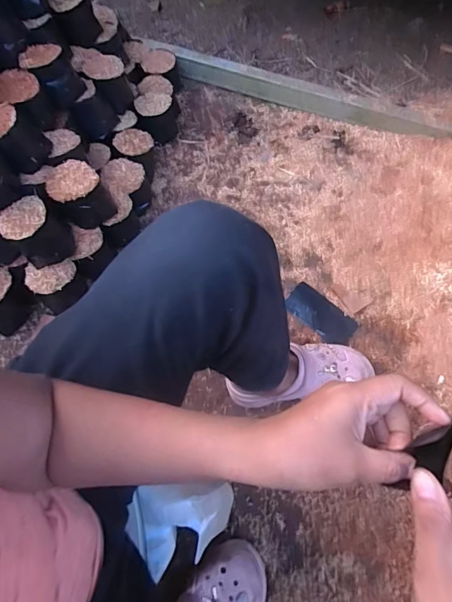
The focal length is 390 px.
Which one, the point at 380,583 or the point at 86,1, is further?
the point at 86,1

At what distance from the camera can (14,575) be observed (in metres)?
0.330

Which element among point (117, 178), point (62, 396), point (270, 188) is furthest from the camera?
point (270, 188)

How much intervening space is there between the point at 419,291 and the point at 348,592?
20.70 inches

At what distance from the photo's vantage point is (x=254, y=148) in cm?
102.7

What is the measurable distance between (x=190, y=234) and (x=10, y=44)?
755mm

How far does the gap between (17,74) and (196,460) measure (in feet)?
2.693

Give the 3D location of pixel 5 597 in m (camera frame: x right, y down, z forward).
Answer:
(-0.158, 0.211, 0.316)

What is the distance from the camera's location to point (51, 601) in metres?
0.353

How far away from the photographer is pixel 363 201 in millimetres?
929

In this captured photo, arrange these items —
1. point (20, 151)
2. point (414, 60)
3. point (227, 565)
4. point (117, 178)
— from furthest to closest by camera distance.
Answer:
1. point (414, 60)
2. point (117, 178)
3. point (20, 151)
4. point (227, 565)

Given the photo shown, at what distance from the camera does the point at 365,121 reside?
3.247 feet

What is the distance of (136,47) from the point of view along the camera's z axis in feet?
3.436

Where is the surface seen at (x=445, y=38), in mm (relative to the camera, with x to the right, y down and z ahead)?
(685, -821, 1117)

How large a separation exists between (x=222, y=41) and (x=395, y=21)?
55.6cm

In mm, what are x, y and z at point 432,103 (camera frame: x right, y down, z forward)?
(569, -544, 1007)

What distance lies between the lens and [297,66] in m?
1.116

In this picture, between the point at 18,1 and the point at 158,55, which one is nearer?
the point at 18,1

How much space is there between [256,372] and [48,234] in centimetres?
47.9

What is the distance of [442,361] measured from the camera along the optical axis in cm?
73.3

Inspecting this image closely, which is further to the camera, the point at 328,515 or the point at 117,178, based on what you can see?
the point at 117,178

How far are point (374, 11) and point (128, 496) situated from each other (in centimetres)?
145.2

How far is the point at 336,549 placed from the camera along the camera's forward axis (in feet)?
2.172
